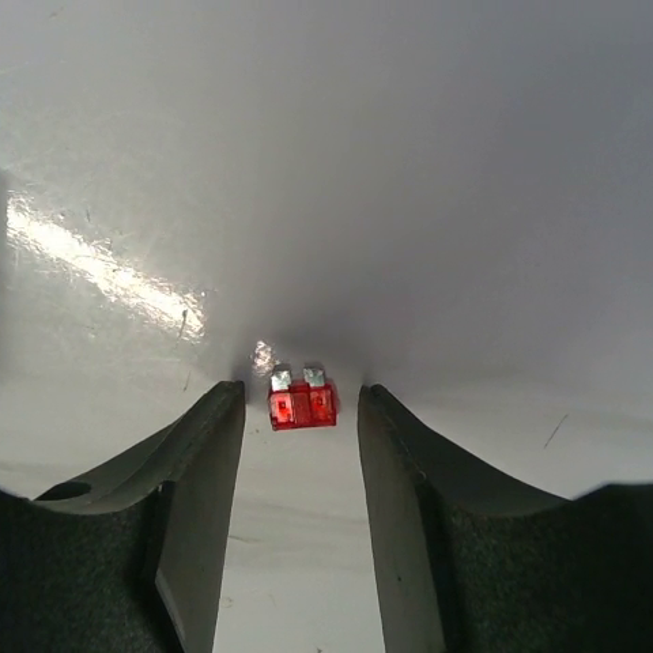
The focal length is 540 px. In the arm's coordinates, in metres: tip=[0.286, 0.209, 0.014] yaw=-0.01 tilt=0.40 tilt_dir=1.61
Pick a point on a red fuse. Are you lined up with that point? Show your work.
Red fuse: at (301, 404)
Going straight down, the gripper lands at: (289, 394)
Error right in the picture ≈ 0.003 m
Error up in the picture ≈ -0.001 m
Picture right, in the arm's axes = (cos(yaw), sin(yaw)) = (cos(-0.01), sin(-0.01)) = (1.000, -0.010)
Picture up, in the arm's axes = (-sin(yaw), cos(yaw)) = (0.010, 1.000)
Move = error right × picture right + error up × picture up = 0.003 × (1.000, -0.010) + (-0.001) × (0.010, 1.000) = (0.003, -0.001) m
Goal = tip + move = (0.286, 0.209) + (0.003, -0.001) = (0.289, 0.208) m
Length of the move = √(0.003² + (-0.001)²) = 0.003 m
Lined up (within 0.02 m)? 0.003 < 0.02, so yes
